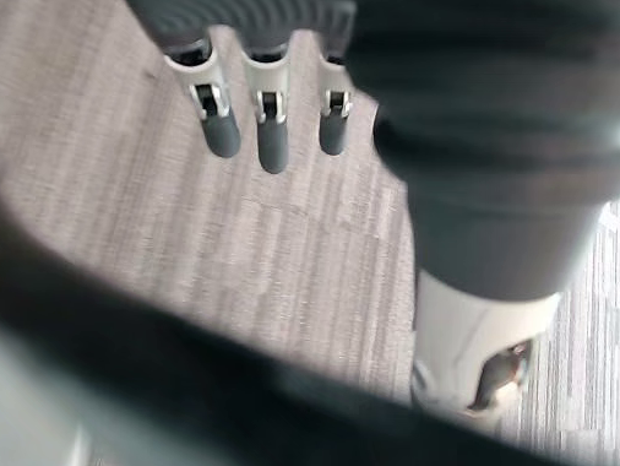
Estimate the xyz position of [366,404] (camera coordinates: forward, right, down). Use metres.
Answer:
(0.116, 0.018, 0.055)

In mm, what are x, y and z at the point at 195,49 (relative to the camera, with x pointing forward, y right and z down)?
(131, -39, -63)

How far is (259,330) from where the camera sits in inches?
22.70

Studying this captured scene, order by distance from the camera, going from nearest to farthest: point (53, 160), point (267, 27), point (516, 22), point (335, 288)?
1. point (516, 22)
2. point (267, 27)
3. point (53, 160)
4. point (335, 288)

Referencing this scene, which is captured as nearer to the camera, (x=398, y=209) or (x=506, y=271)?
(x=506, y=271)

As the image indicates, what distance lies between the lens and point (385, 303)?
2.345 feet

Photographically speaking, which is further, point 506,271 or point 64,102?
point 64,102

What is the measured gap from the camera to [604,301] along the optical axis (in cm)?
118.1

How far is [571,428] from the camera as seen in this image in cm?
98.3

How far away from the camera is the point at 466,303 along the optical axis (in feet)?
0.221

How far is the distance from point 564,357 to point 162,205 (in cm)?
111.0

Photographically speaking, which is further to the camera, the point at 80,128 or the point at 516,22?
the point at 80,128

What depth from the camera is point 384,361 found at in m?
0.693

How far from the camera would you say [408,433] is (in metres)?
0.098

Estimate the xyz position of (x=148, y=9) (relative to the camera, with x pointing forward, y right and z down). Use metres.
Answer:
(0.096, -0.040, -0.056)

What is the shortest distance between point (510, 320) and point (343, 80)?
0.109 meters

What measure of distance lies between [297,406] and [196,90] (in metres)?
0.134

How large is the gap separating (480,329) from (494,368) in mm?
12

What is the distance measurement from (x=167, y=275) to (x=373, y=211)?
0.402 m

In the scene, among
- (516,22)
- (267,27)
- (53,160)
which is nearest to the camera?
(516,22)

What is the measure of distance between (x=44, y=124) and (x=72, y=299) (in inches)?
16.59

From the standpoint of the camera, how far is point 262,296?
585 mm

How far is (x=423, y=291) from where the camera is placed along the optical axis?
74 millimetres
